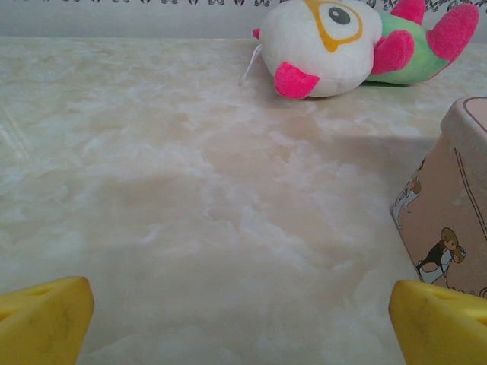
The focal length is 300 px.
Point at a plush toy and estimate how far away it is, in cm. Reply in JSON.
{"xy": [322, 47], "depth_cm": 24.7}
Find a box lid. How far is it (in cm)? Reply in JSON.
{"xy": [464, 125], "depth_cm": 14.1}
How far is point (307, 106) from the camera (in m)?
0.295
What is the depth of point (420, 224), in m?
0.175
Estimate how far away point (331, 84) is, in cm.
26.3
